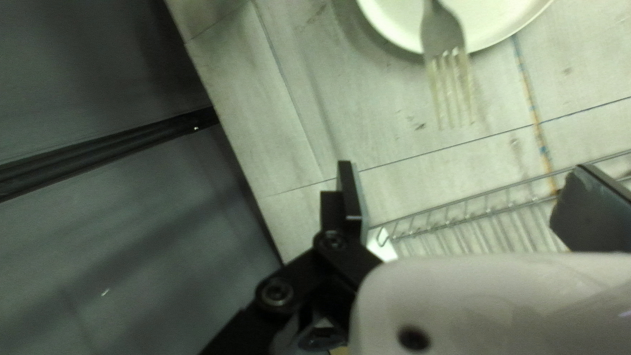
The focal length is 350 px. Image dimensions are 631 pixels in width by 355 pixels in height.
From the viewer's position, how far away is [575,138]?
42.7cm

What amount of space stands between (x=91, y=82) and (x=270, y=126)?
0.286m

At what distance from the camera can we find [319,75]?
1.773ft

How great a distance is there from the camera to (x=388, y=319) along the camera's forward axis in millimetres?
69

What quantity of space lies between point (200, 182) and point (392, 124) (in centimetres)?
37.3

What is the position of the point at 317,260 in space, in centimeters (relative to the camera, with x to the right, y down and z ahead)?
(0.1, 2.4, 10.3)

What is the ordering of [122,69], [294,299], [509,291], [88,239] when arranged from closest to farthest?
[509,291]
[294,299]
[88,239]
[122,69]

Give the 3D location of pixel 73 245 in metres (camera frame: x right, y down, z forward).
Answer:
(-0.321, 0.091, 0.475)

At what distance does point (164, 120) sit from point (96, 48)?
0.154 m

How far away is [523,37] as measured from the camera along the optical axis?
16.27 inches

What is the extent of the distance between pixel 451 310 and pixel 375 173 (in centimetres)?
49.5

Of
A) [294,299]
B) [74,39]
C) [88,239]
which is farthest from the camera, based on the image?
[74,39]

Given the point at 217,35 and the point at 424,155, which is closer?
the point at 424,155

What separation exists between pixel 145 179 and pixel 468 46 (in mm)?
519

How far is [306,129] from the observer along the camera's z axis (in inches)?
23.01

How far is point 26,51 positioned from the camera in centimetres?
48.6

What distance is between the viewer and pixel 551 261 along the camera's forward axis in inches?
3.12

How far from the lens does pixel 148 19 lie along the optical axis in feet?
2.154

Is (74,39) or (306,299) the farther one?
(74,39)

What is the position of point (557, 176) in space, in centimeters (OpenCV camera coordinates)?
(31.0, -0.2, 45.0)

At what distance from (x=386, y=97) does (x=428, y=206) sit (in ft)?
0.580

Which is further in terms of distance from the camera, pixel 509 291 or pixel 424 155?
pixel 424 155

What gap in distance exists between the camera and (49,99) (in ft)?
1.648
